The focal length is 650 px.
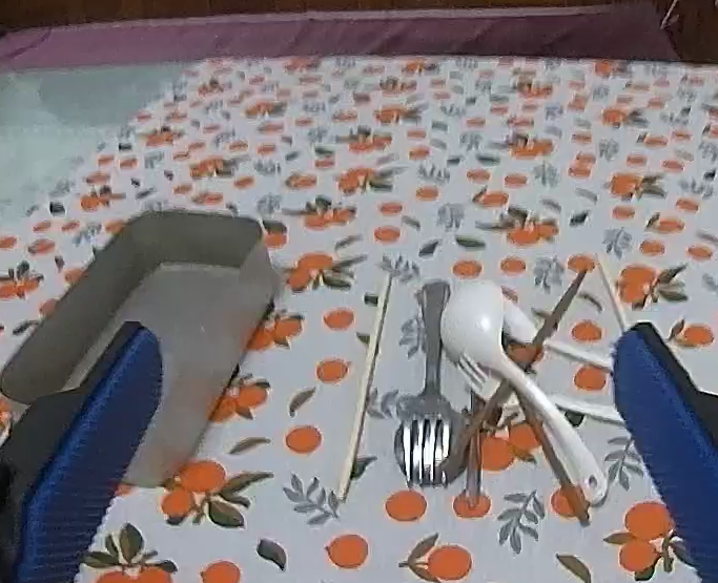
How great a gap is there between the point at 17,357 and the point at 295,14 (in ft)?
4.167

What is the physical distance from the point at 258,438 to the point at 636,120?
1.675 feet

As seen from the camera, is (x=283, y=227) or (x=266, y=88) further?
(x=266, y=88)

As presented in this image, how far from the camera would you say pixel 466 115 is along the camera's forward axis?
2.234 ft

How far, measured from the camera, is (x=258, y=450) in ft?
1.241

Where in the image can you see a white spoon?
(474, 317)

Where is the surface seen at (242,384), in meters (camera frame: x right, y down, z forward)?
(-0.076, 0.063, 0.420)

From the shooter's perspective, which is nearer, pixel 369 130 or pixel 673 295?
pixel 673 295

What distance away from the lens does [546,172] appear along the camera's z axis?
0.574 metres

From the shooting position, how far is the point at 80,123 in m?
0.793

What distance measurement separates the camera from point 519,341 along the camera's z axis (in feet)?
1.363

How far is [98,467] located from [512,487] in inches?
11.30

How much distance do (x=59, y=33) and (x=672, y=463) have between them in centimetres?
192.4

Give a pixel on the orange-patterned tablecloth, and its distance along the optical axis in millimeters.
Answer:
[602, 170], 566 millimeters

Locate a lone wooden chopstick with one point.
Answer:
(366, 383)

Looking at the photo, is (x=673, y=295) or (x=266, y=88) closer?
(x=673, y=295)

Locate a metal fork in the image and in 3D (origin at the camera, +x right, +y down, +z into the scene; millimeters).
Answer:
(426, 398), at (40, 67, 395)

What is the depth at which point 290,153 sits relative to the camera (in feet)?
2.151

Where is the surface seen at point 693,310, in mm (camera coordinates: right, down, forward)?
(233, 22, 414)

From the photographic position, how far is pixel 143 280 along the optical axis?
1.672 feet

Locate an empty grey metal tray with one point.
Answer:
(156, 327)

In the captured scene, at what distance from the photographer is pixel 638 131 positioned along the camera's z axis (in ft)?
2.016
